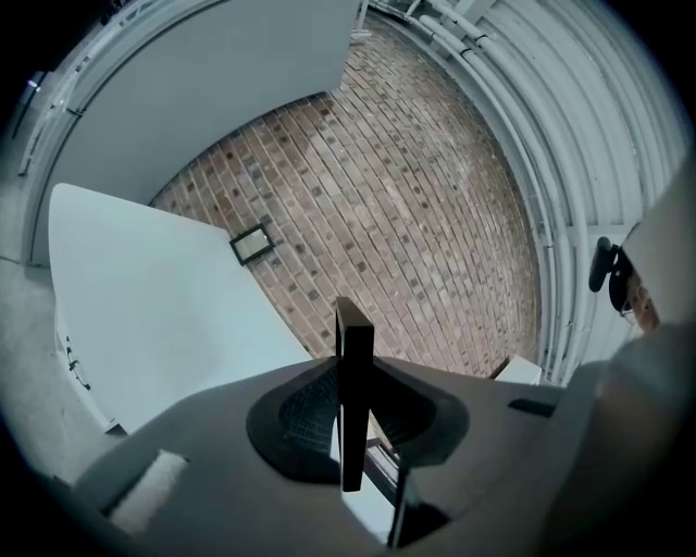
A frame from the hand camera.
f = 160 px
does the surface at (425, 291) sit closer to the lens than the surface at (318, 239) does
Answer:
Nope.
Based on this photo, what's the distance between the surface at (425, 291) and the surface at (252, 250) in centimeters? No need to be exact. Answer in a sentence.
Answer:
The surface at (425, 291) and the surface at (252, 250) sit about 66 centimetres from each other.
need distance the surface at (429, 311) to the surface at (212, 196)
Use centimeters. No need to be exact. Answer in a sentence.
Answer:
Taking depth into account, the surface at (429, 311) and the surface at (212, 196) are 95 centimetres apart.
Estimate the distance between the camera and the surface at (429, 311). Use centimeters. No need to be exact. Answer in a sentence.
Answer:
The image puts the surface at (429, 311) at a depth of 64 centimetres.
Based on this photo, what's the distance between the surface at (318, 239) and the surface at (263, 277) in centimeters? No need to be exact. Answer in a sentence.
Answer:
The 3D distance between the surface at (318, 239) and the surface at (263, 277) comes to 23 centimetres.
How far is the surface at (212, 196) from where the picture was taken in centimeters? No need to be exact. Tell me briefly.
Answer:
The depth of the surface at (212, 196) is 46 centimetres.
Give me the depth of the surface at (252, 250). Use centimeters. No need to be exact. Tell me briefly.
Answer:
The surface at (252, 250) is at a depth of 49 centimetres.
